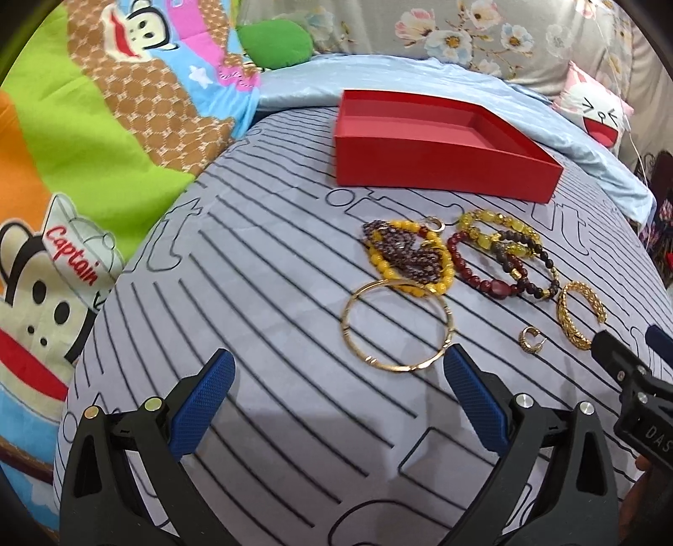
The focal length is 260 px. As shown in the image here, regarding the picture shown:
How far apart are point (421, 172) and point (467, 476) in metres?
0.226

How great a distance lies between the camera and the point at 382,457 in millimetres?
97

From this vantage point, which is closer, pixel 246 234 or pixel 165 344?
pixel 165 344

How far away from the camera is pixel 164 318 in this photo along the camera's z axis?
146 mm

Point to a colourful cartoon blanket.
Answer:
(84, 168)

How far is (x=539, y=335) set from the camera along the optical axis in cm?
12.9

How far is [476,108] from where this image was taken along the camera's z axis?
33.0 cm

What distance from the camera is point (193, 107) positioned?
32.2 cm

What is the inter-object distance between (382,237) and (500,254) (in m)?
0.085

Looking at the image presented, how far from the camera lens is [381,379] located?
0.403 feet

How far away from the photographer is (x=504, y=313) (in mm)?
142

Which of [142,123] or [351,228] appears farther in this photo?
[142,123]

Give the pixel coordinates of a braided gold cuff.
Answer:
(581, 315)

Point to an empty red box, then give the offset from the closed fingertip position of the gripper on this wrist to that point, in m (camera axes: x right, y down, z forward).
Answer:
(442, 168), offset (0.093, -0.128, 0.072)

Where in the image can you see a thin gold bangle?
[398,325]

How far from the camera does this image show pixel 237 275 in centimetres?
16.8

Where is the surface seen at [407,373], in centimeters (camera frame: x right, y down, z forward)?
(3.6, 5.2, 12.4)

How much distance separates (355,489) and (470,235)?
0.594 ft

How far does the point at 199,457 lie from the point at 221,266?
12.9cm

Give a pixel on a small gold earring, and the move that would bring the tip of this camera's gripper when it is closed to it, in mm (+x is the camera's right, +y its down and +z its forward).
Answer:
(531, 339), offset (125, 8, -3)

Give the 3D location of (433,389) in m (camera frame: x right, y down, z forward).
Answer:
(0.050, 0.060, 0.117)
